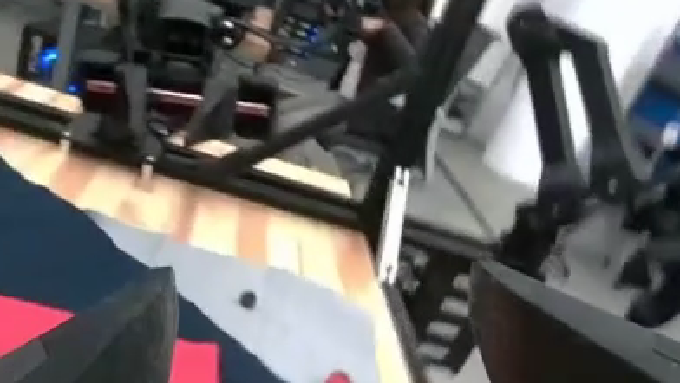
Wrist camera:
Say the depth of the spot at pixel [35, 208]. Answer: 54.9 cm.
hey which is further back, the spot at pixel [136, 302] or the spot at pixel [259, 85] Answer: The spot at pixel [259, 85].
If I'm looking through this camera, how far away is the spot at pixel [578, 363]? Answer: 7.8 cm.
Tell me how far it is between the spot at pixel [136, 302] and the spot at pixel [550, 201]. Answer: 82.5 cm.
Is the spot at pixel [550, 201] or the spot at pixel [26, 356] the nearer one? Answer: The spot at pixel [26, 356].
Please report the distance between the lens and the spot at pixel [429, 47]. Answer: 73.3 cm.
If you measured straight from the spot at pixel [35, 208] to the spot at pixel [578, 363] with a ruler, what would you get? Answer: 58.5 cm.
